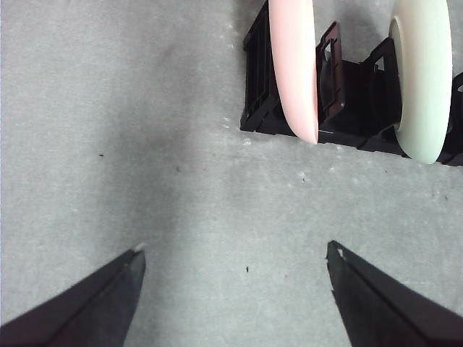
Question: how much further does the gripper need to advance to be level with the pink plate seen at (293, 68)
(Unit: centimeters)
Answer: Around 16.3 cm forward.

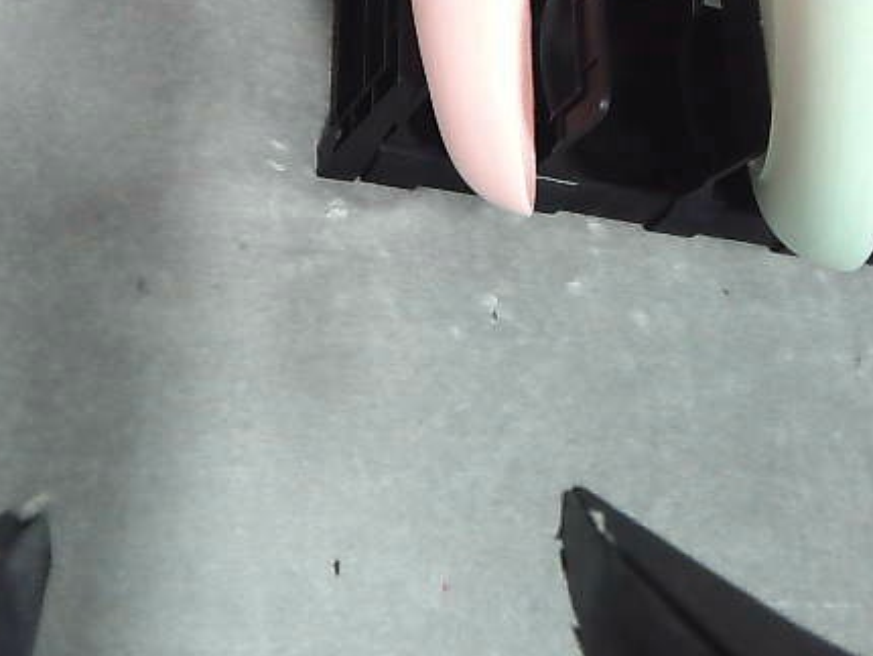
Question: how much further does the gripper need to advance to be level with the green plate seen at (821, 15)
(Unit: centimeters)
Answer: Around 19.0 cm forward.

